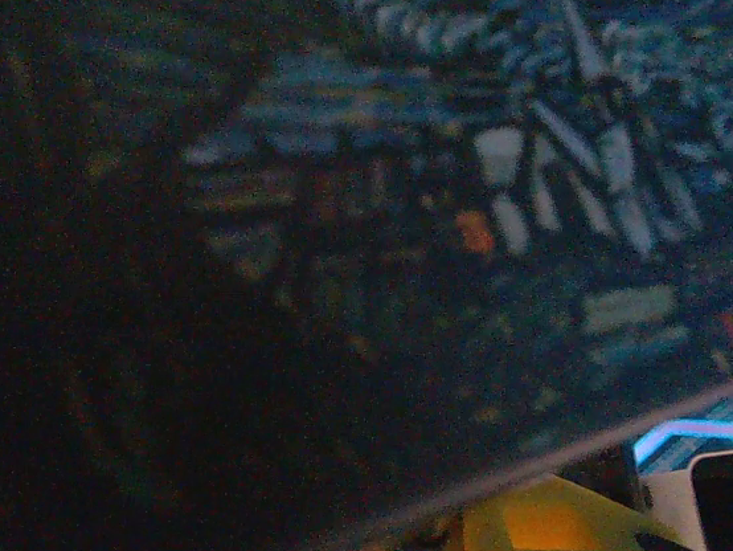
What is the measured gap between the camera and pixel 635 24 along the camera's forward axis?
0.073 m

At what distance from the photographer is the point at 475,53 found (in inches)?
2.65

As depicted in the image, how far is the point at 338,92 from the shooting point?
0.062m

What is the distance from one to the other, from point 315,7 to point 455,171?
0.085 feet

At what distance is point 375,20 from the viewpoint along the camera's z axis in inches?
2.51

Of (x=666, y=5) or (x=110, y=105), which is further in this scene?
(x=666, y=5)

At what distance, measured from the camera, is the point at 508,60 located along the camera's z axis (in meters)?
0.068

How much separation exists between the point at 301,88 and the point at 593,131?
1.56 inches

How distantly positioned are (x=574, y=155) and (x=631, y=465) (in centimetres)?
13.8

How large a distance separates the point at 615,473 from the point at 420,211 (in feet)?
0.465

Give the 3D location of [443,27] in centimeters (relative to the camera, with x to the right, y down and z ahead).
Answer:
(1.0, -3.2, 6.6)

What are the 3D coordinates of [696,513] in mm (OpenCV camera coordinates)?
(92, 67, 144)

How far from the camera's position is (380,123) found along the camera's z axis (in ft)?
0.208

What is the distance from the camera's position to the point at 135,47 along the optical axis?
0.184 feet

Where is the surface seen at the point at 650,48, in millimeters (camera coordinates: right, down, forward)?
(40, -32, 74)

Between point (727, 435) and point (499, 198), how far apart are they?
0.649 m

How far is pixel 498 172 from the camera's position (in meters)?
0.066

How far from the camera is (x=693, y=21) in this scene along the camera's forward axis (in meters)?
0.076
